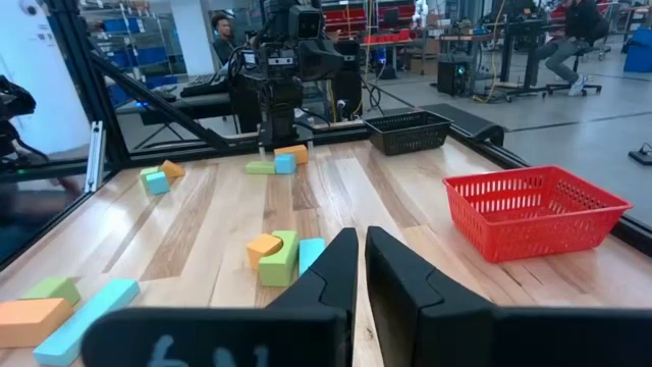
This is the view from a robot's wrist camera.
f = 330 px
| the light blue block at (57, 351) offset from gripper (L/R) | Left 23.2 cm |
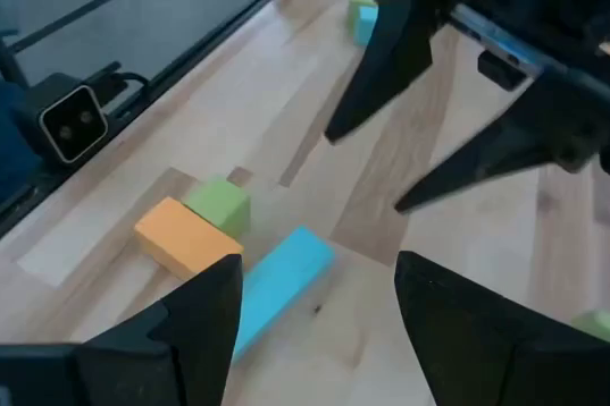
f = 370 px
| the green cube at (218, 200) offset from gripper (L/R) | Left 5.1 cm |
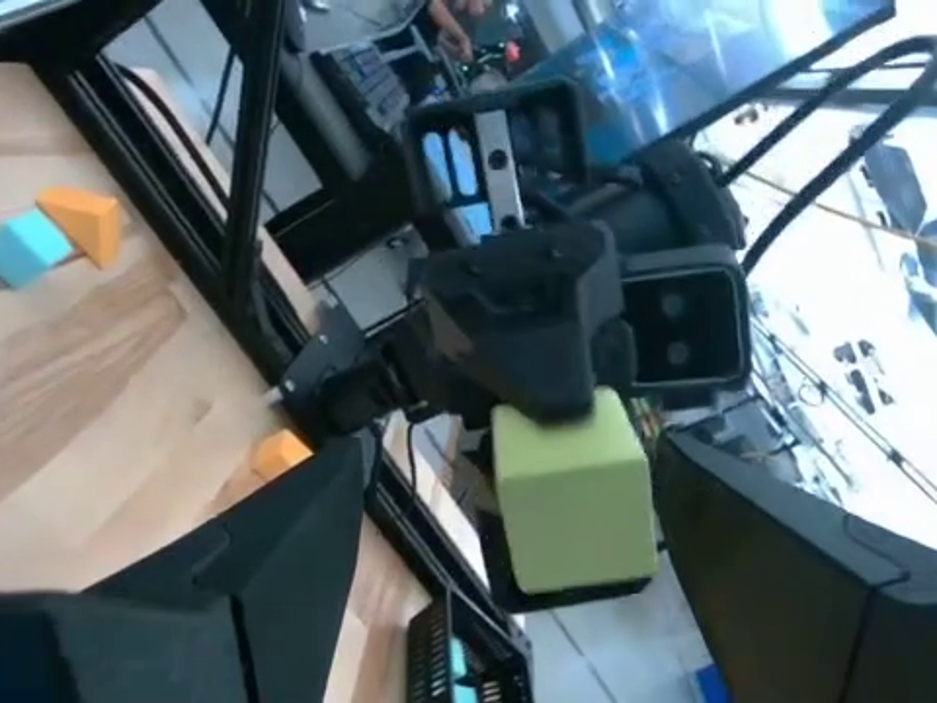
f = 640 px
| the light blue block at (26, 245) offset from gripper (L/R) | Left 24.5 cm |
